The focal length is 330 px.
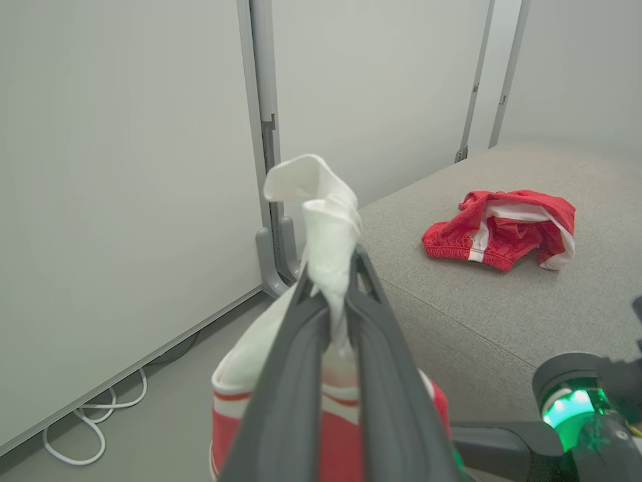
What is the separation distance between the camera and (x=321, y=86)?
0.778 meters

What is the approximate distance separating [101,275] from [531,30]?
1.518 meters

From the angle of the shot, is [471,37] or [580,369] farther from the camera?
[471,37]

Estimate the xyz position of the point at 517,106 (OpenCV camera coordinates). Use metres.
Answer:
(0.802, -0.549, 1.239)

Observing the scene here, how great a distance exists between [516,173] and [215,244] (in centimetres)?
73.9

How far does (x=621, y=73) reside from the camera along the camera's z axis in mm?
960

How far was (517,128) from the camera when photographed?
1275 millimetres

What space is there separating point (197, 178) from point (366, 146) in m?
0.538

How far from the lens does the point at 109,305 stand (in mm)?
622

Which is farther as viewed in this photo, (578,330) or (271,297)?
(271,297)

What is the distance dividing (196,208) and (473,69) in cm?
122.5

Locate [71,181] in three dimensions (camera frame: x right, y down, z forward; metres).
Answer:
(-0.376, -0.091, 0.509)

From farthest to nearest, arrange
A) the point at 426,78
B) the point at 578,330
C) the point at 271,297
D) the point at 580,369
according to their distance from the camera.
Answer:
the point at 426,78, the point at 271,297, the point at 578,330, the point at 580,369

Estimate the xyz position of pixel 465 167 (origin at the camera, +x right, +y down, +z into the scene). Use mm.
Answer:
(391, -198, 848)

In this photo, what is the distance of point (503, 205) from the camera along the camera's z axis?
1.383 ft

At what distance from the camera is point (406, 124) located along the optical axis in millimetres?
1088

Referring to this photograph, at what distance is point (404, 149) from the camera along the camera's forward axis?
1.146 m

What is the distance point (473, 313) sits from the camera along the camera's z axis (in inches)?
16.21

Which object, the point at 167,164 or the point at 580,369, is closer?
the point at 580,369

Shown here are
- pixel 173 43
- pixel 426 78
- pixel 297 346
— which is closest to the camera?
pixel 297 346

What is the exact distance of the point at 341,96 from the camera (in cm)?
83.8

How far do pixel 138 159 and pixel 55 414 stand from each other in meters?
0.491

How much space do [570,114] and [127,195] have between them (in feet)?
4.682
